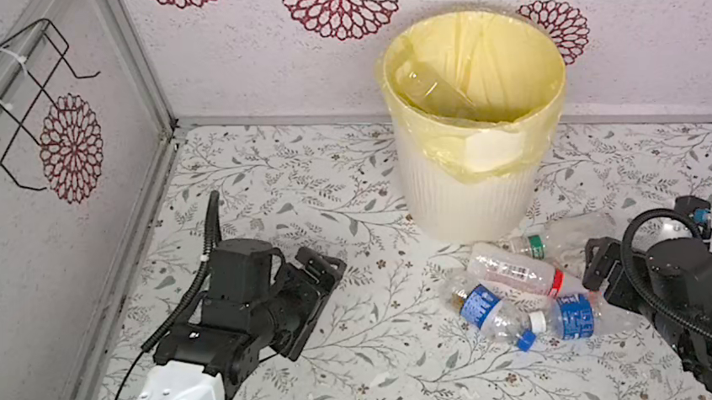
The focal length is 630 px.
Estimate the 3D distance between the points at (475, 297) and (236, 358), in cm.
41.1
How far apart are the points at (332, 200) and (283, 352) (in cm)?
38.8
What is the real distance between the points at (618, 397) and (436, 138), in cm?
44.9
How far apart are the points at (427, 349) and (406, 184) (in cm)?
28.0
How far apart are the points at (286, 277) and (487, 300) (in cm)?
31.3
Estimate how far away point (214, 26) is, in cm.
110.8
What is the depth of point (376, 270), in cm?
102.1
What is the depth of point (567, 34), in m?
1.14
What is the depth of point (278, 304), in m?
0.72
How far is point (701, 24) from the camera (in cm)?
112.6
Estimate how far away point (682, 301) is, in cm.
58.9
